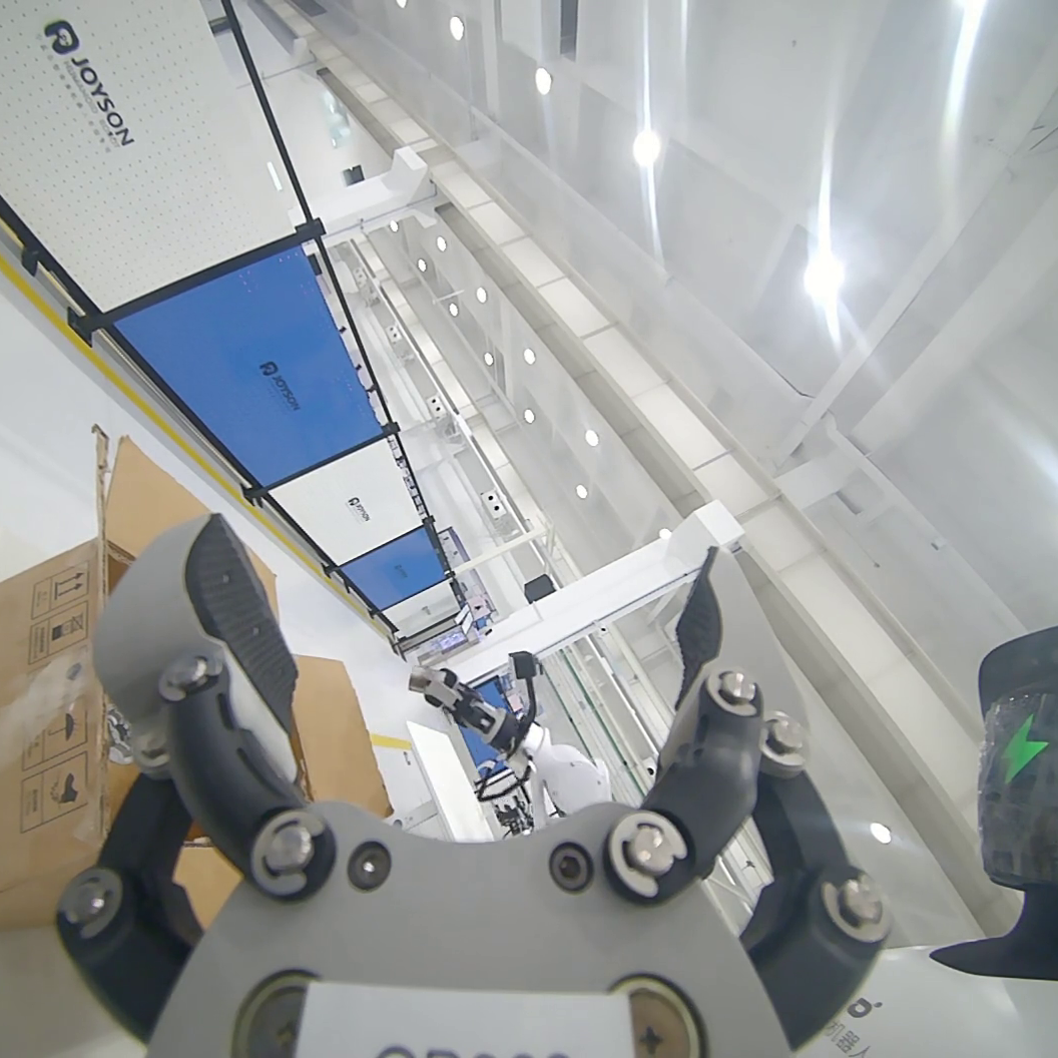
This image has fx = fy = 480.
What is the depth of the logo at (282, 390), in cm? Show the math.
True span: about 33.7 cm
Edges: (265, 362), (294, 410)
Apparent span = sqrt((294 - 265)^2 + (410 - 362)^2) = 56 px
Distance = focal length * true span / apparent span = 480 * 33.7 / 56 = 288.9 cm
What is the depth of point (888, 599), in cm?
667.2
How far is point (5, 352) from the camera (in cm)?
152.2
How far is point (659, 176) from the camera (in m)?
6.206
